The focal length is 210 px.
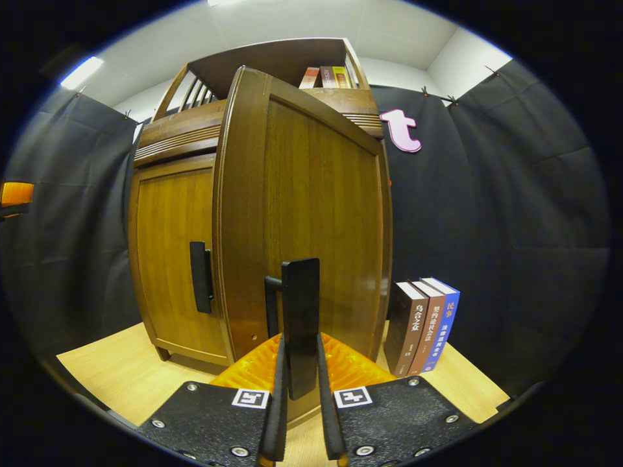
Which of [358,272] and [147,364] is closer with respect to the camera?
[358,272]

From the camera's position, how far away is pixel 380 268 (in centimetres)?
34.7

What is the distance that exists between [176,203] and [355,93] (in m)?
0.46

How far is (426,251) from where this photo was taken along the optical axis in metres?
0.85

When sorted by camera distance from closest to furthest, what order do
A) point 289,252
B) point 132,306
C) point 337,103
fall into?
point 289,252 → point 337,103 → point 132,306

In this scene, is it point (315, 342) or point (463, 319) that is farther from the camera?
point (463, 319)

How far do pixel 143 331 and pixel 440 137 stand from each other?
1.75m

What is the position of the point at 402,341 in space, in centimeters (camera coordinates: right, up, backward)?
(22.8, -29.4, -40.7)

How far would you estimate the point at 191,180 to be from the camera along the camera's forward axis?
0.36 m

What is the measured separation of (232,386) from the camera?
6.8 cm

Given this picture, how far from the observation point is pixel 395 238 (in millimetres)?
873

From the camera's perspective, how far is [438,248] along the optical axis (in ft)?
2.77

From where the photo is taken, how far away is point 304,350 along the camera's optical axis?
0.411 ft

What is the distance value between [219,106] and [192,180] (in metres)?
0.21

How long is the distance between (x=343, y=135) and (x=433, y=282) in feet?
1.61

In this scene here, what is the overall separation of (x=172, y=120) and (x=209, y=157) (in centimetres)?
19.5

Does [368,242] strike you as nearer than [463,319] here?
Yes

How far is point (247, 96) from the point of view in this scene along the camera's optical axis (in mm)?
144

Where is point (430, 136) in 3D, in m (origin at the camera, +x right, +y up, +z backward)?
(0.643, 0.583, -0.859)

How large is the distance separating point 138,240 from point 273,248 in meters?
0.41

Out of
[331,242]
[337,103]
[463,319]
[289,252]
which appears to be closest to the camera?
[289,252]

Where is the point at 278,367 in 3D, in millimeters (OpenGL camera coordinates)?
(-17, -84, -91)

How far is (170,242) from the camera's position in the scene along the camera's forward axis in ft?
1.18
